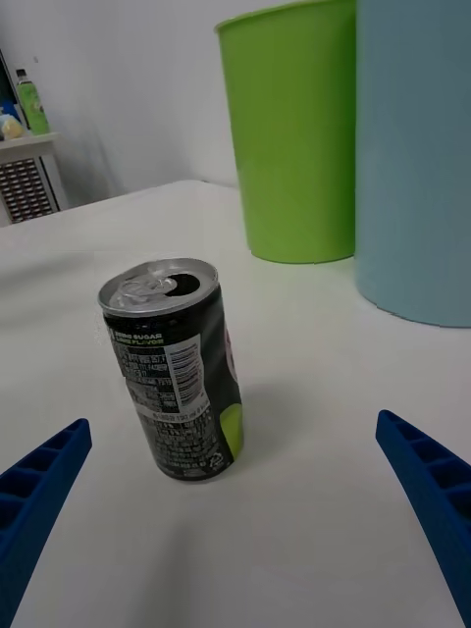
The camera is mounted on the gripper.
the can at <171, 339> length estimate: 11.2 centimetres
the can at <171, 339> - width: 5.0 centimetres
